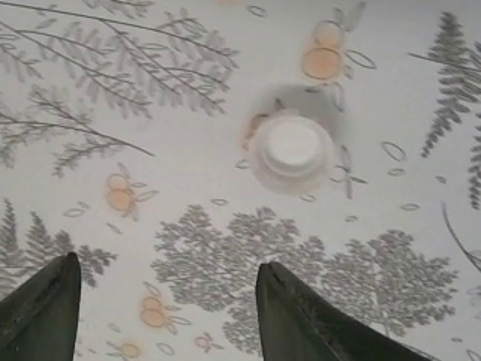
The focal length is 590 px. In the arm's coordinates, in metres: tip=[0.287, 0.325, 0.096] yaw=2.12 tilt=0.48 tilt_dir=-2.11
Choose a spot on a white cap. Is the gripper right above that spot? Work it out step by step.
White cap: pixel (292, 147)
Where the gripper would land: (222, 150)
Offset right in the image: about 0.025 m
Offset up in the image: about 0.003 m
Image right, in the arm's axes = (cos(yaw), sin(yaw)) = (cos(2.12), sin(2.12)) = (-0.522, 0.853)
Image up, in the arm's axes = (-sin(yaw), cos(yaw)) = (-0.853, -0.522)
Move = offset right * image right + offset up * image up = 0.025 * (-0.522, 0.853) + 0.003 * (-0.853, -0.522) = (-0.016, 0.020) m
Goal = tip + move = (0.287, 0.325) + (-0.016, 0.020) = (0.271, 0.345) m
Distance to move = sqrt((-0.016)^2 + 0.020^2) = 0.026 m
Lined up (within 0.02 m)? 0.026 >= 0.02, so no
